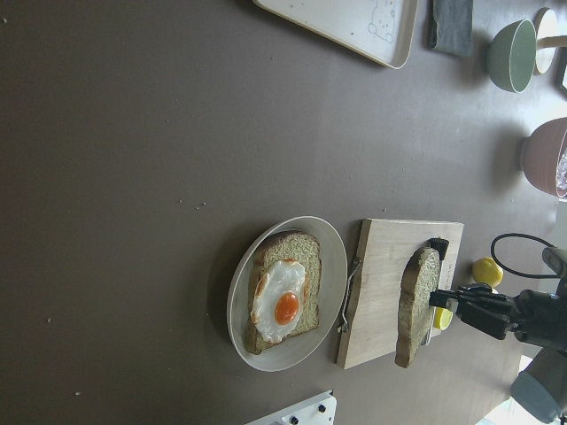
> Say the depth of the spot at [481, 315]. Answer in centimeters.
About 56.0 cm.
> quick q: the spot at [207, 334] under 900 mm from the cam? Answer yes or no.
Yes.
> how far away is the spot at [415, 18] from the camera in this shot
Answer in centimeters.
About 60.5 cm.
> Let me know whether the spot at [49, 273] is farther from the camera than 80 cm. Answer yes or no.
No.
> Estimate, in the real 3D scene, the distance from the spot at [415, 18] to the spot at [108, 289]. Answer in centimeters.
About 55.2 cm.
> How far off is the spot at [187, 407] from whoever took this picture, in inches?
About 18.3 in.
